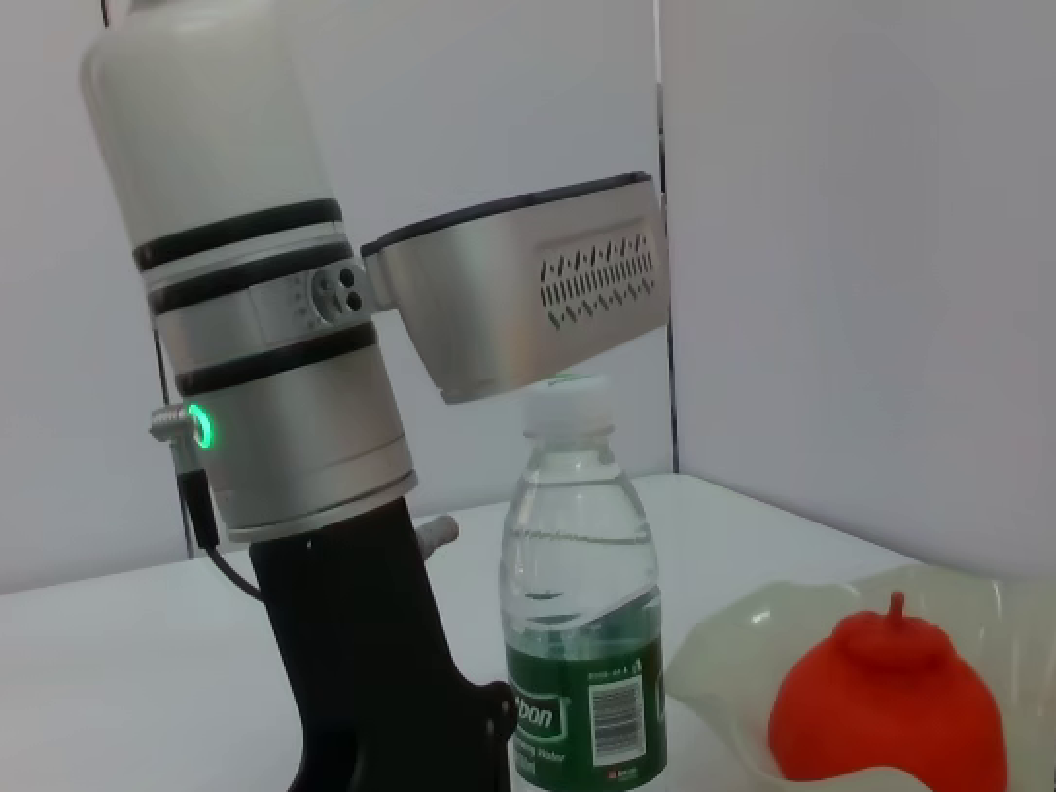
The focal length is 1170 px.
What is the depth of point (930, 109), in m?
0.672
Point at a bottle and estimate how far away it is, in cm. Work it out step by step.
Pixel: (580, 573)
Edges: (504, 623), (659, 611)
Apparent span = √((659 - 504)² + (623 - 611)²) = 155 px
Real span ≈ 5.7 cm
Distance from the camera = focal length · real span / apparent span = 1170 · 5.7 / 155 = 43.0 cm
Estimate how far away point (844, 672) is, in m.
0.451
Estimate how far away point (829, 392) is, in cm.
79.2
